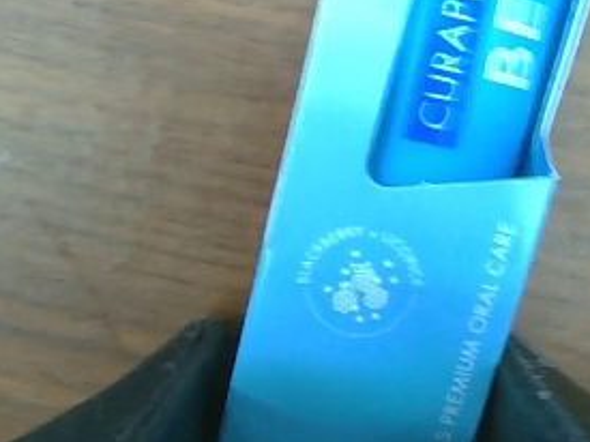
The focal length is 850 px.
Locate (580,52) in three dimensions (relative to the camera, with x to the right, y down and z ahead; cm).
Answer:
(4.8, -2.8, 13.8)

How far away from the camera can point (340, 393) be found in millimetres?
125

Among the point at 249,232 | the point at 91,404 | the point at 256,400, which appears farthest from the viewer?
the point at 249,232

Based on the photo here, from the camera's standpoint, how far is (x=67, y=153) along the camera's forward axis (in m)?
0.146

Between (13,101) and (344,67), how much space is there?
0.203ft

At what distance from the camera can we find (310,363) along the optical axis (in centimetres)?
12.4

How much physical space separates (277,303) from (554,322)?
0.181 feet

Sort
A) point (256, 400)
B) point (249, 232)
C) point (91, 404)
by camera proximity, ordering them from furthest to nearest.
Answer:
point (249, 232), point (256, 400), point (91, 404)

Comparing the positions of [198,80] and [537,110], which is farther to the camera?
[198,80]

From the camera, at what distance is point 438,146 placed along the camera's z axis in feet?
0.387

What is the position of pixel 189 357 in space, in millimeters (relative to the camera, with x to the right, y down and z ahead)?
(-15, 20, 126)

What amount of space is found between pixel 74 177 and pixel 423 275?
6.4cm

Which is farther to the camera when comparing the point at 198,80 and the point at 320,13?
the point at 198,80

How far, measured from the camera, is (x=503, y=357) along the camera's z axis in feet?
0.402

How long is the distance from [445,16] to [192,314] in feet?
0.228

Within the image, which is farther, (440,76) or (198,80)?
(198,80)

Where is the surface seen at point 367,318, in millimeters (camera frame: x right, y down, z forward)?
(11, 14, 122)

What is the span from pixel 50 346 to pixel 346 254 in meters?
0.063

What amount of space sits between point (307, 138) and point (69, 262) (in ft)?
0.184

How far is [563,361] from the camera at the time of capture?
0.489 ft

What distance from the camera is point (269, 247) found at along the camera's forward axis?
121 millimetres

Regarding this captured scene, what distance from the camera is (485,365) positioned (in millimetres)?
123

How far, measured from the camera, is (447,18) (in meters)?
0.114
